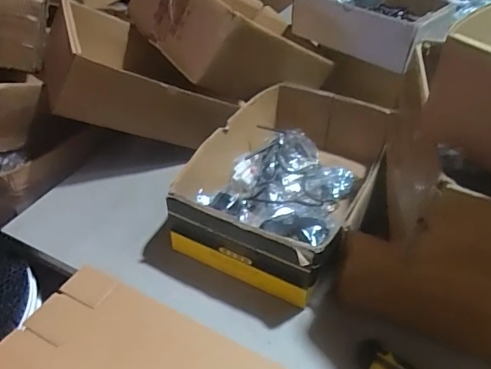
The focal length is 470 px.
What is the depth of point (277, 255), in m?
0.66
